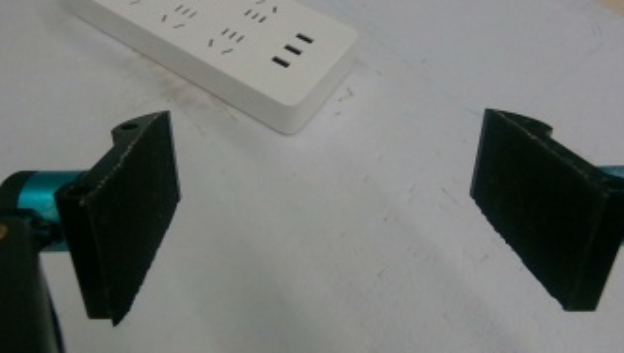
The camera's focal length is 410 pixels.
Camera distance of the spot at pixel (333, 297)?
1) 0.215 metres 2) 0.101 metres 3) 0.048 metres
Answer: 1
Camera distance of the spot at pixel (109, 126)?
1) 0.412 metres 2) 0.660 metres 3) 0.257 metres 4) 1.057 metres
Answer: 3
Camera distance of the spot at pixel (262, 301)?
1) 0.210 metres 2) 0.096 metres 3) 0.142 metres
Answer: 1
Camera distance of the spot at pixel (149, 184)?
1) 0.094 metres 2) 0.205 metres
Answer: 1
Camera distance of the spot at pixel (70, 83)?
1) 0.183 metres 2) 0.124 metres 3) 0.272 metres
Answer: 3
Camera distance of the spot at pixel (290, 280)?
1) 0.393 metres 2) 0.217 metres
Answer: 2
